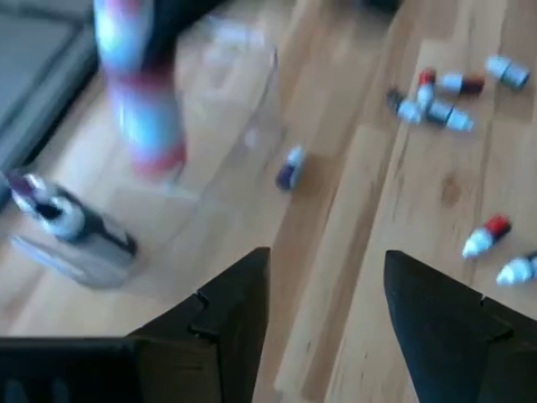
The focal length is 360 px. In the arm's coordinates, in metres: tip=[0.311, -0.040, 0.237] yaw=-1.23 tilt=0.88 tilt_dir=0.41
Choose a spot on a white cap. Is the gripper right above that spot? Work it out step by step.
White cap: at (498, 62)
Where the gripper would land: (336, 362)
Gap right in the picture: about 0.195 m
Gap up in the picture: about 0.302 m
Picture right, in the arm's axes = (cos(yaw), sin(yaw)) = (cos(-1.23), sin(-1.23)) = (0.334, -0.942)
Picture up, in the arm's axes = (-sin(yaw), cos(yaw)) = (0.942, 0.334)
Move = gap right * picture right + gap up * picture up = 0.195 * (0.334, -0.942) + 0.302 * (0.942, 0.334) = (0.350, -0.083) m
New position = tip + move = (0.311, -0.040) + (0.350, -0.083) = (0.661, -0.123) m
Distance to move = sqrt(0.350^2 + (-0.083)^2) = 0.360 m
Lined up (within 0.02 m)? 0.360 >= 0.02, so no
